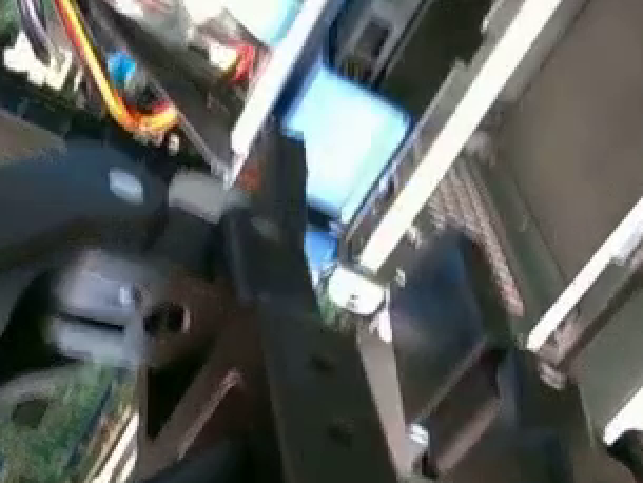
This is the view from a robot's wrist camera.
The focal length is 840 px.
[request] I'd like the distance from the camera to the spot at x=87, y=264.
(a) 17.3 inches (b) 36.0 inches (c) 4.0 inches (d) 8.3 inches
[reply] c
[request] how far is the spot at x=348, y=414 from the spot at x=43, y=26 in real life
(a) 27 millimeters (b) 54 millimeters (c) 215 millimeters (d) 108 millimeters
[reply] c
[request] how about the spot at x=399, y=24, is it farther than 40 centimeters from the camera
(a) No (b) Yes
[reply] a
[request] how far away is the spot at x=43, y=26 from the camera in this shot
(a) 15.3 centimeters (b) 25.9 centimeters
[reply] b
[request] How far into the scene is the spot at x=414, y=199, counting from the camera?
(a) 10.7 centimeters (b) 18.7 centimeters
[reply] b
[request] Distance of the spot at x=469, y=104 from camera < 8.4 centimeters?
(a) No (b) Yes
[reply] a
